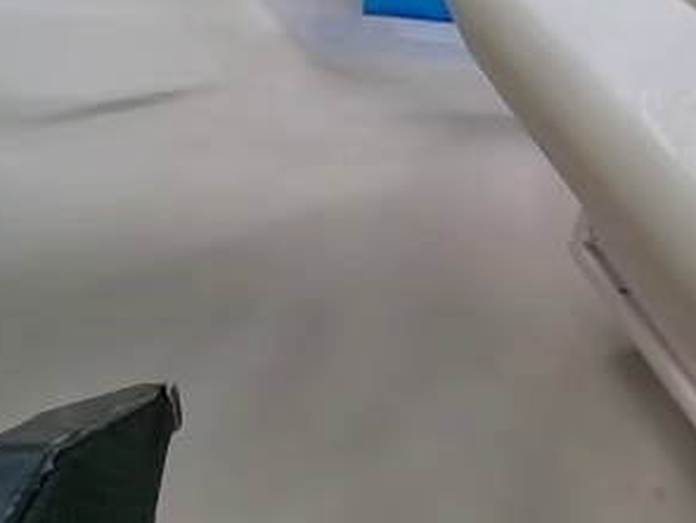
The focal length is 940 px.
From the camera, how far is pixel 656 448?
0.244 metres

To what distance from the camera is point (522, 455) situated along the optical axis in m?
0.234

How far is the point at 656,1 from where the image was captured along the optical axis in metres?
0.109

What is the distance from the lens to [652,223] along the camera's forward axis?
0.091m

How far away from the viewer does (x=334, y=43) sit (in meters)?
0.459

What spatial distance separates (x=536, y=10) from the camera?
11.4 centimetres

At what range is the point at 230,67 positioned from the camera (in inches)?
16.45

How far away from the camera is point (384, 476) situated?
219 millimetres

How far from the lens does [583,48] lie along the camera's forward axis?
106 millimetres
